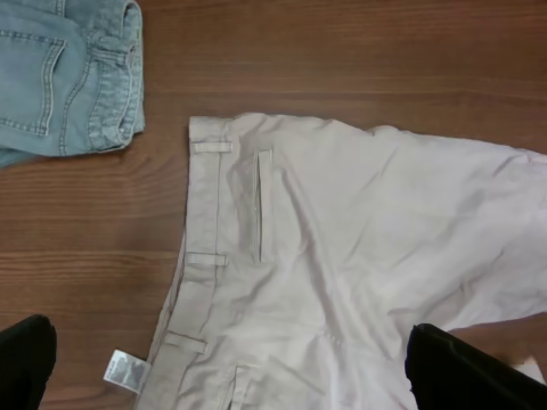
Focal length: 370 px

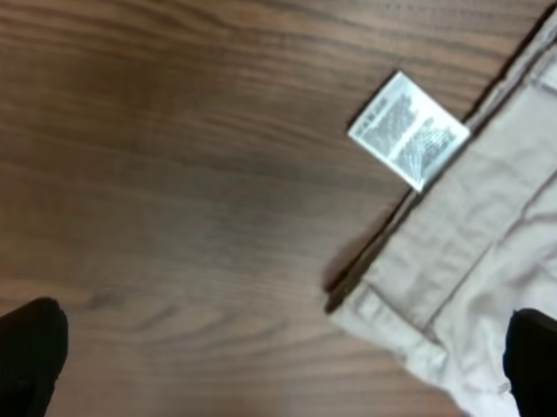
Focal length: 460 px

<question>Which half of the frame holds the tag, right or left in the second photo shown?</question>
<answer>right</answer>
